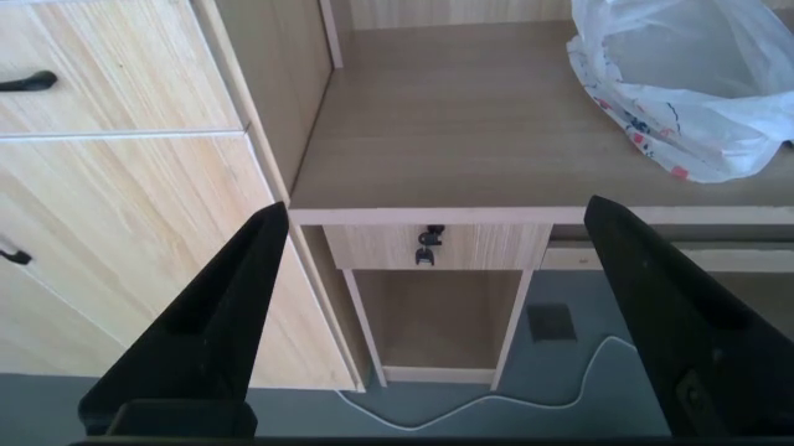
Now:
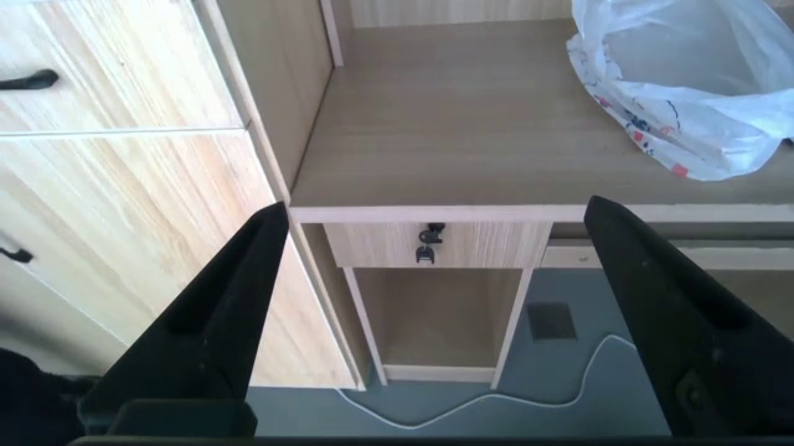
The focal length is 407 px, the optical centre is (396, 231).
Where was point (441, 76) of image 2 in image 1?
[440, 77]
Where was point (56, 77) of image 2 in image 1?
[54, 79]
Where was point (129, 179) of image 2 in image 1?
[128, 181]
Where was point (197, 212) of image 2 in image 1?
[197, 214]
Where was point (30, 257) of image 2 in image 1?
[28, 258]
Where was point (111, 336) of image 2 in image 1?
[110, 338]
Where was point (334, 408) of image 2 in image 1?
[334, 409]
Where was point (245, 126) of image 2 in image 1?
[244, 129]
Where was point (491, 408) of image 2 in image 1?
[492, 409]
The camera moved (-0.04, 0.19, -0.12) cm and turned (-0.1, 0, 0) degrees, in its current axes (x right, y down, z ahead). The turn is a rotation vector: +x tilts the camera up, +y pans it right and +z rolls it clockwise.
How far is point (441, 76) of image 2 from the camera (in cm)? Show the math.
Same point in image 1: (440, 77)
Lens distortion: small
Corrected for the turn = (440, 77) rotated by (0.1, 0, 0) degrees = (440, 76)
Parallax in x = 440 - 441 = -1 px, too small to triangulate
Depth: about 63.5 cm
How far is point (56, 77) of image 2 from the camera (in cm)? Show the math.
Same point in image 1: (54, 79)
Lens distortion: small
Corrected for the turn = (54, 79) rotated by (0.1, 0, 0) degrees = (54, 78)
Parallax in x = 54 - 56 = -2 px, too small to triangulate
Depth: about 36.3 cm
